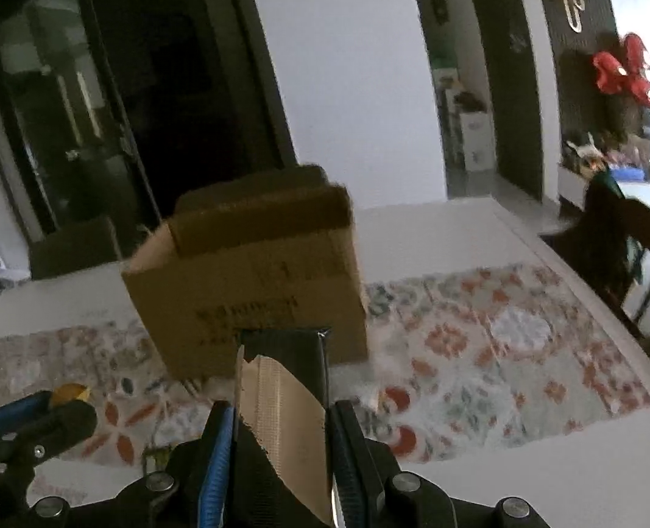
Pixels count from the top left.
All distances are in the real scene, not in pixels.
Measured point to point, point (77, 452) and point (473, 181) are 3506 mm apart.
The camera is separated from the black-and-gold snack packet at (284, 433) by 99 mm.
Checking point (473, 181) against the patterned mat at (490, 354), the one with less depth is the patterned mat at (490, 354).
The z-distance from the camera to point (480, 204) is 725 mm.
